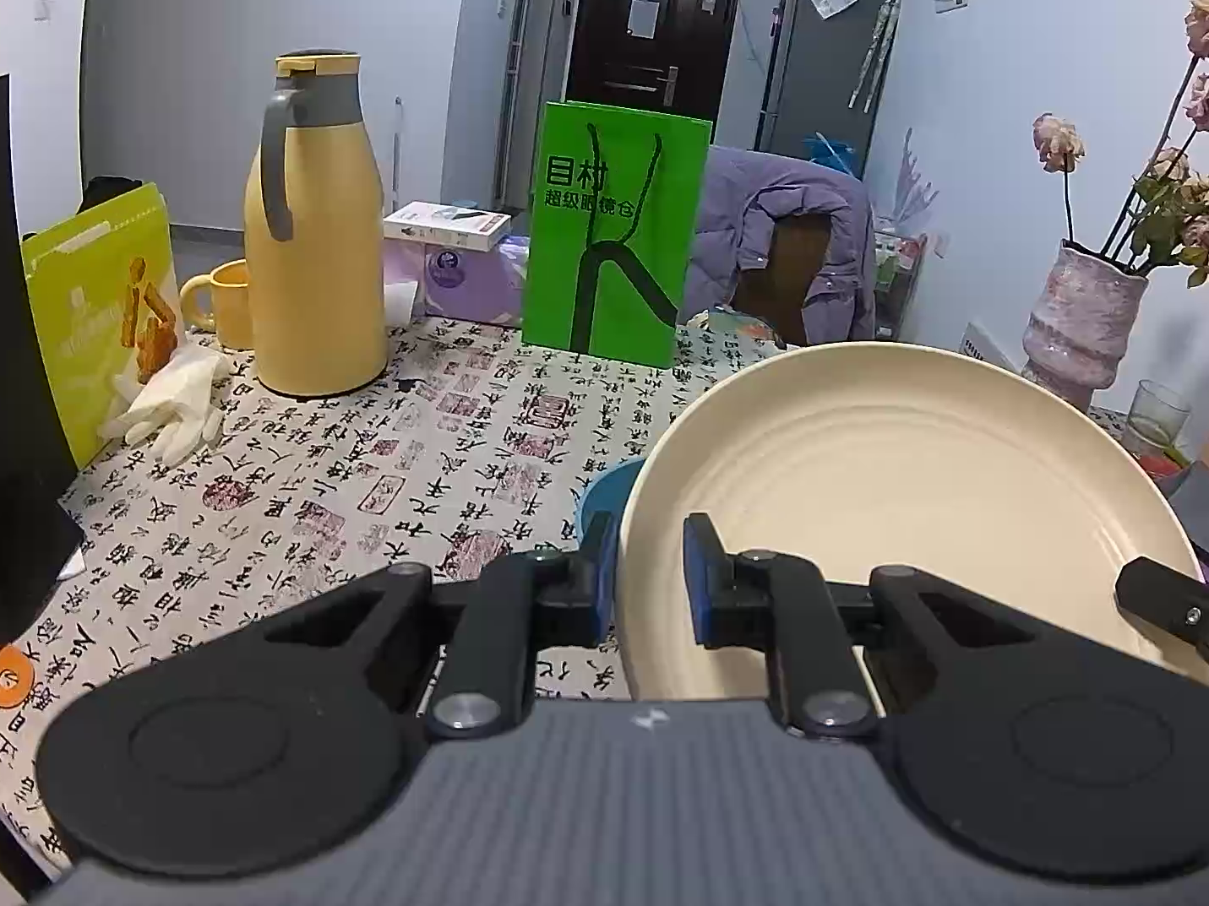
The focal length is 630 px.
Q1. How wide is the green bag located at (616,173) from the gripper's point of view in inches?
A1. 6.6

